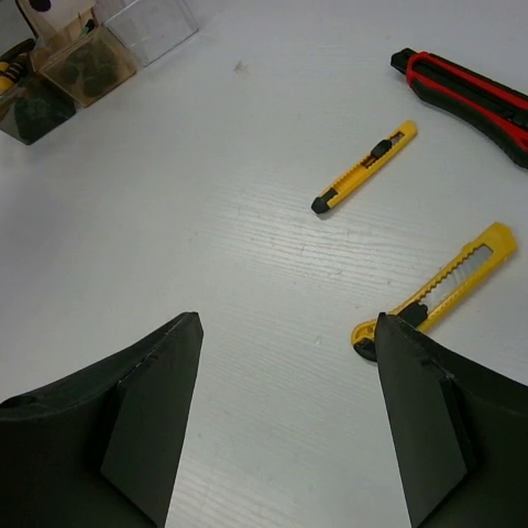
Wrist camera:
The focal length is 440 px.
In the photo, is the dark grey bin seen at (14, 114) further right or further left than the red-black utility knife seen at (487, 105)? left
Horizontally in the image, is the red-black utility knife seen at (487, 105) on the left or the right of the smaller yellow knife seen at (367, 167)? right
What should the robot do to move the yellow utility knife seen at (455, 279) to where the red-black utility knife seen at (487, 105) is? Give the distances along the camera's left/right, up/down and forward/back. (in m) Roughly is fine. 0.03m right, 0.12m up, 0.02m forward
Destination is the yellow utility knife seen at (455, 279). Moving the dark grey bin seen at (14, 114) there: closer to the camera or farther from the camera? closer
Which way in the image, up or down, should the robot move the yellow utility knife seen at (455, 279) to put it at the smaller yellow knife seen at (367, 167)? up
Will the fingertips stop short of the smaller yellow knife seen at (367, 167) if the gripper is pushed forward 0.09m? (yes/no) yes
